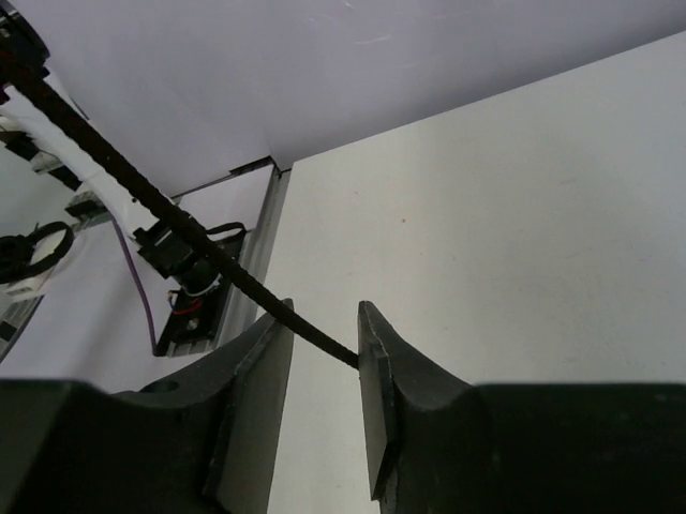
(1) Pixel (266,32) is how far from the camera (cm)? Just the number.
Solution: 66.6
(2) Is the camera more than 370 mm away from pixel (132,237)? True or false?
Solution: true
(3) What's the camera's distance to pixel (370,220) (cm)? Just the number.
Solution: 59.7
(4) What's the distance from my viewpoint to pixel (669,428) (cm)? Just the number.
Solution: 3.1
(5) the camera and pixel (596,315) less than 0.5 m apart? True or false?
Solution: true
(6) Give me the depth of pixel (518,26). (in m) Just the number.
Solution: 0.640
